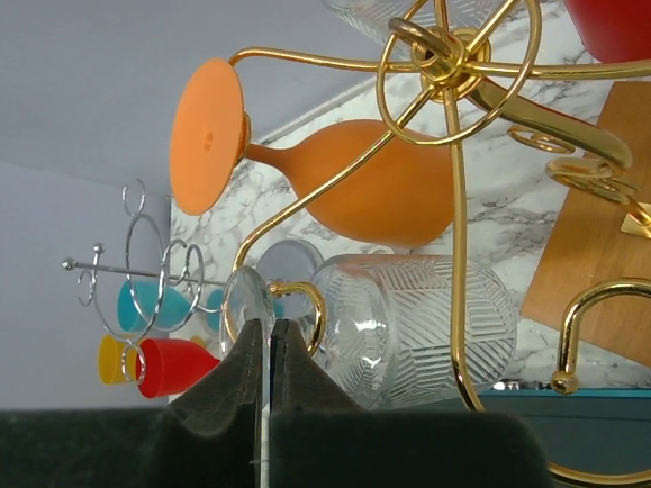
Input: Along the gripper's pointing direction, how far is the fingertip plane from the thin gold stem located at (485,30), in cm? A rough figure will do. Number only.
Output: 6
Input: Tell me whether the thin gold stem located at (485,30) is left or right of the end effector.
Output: right
